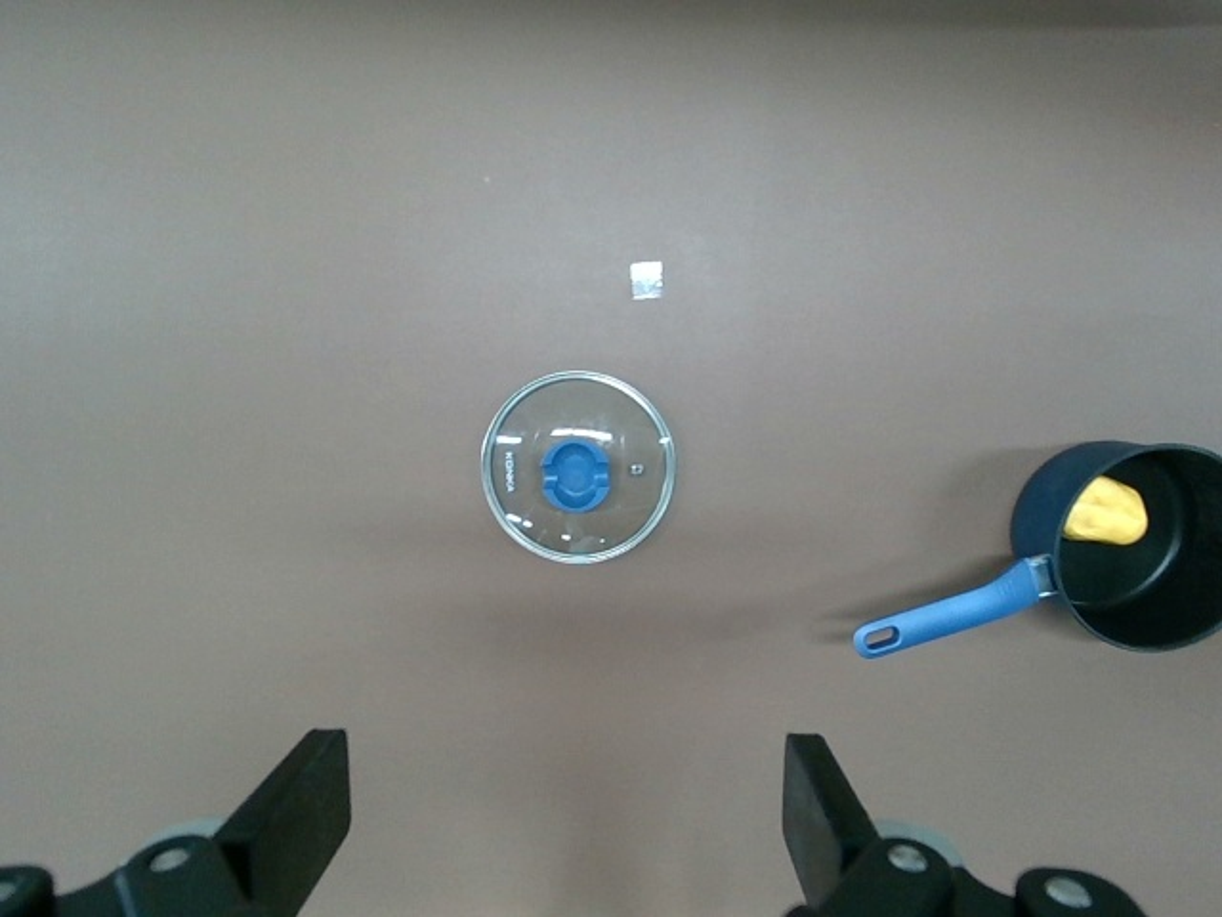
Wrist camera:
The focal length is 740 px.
If a scanner read the photo column by column starting from the left, which would it reach first: the lid @ <579, 467> or the potato @ <1104, 511>? The lid.
Suppose a bug flipped the camera feed horizontally. Would the lid @ <579, 467> then show up to the left or right of the potato @ <1104, 511>? Right.
Which would less easily pass through a narrow gap, the lid @ <579, 467> or the potato @ <1104, 511>? The lid.
Dragging the pot @ <1148, 593> to the left in the image: toward the centre or away from the centre? Toward the centre.
Which item needs a wide doorway for the arm to carry it through, the lid @ <579, 467> or the potato @ <1104, 511>? The lid.
